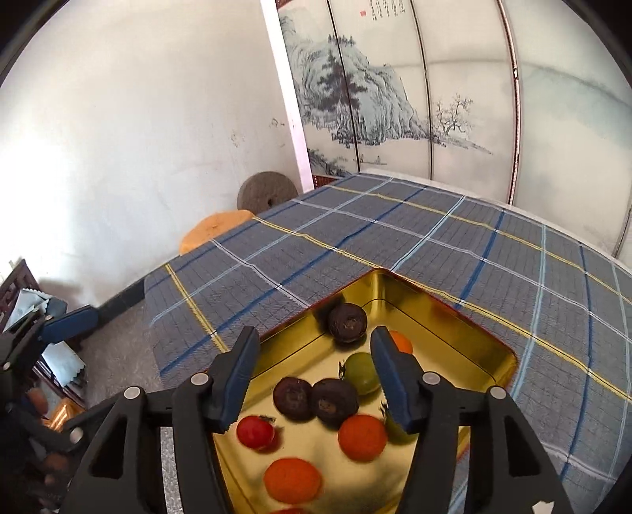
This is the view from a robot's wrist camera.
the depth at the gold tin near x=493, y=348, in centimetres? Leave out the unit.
15.6
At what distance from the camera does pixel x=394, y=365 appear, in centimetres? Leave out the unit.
8.5
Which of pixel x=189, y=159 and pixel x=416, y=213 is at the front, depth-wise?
pixel x=416, y=213
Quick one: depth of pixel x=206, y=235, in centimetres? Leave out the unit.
89.5
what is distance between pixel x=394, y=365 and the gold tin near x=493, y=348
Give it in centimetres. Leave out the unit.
14.3
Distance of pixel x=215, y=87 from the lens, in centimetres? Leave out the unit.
114.8
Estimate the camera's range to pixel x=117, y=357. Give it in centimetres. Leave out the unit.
103.5
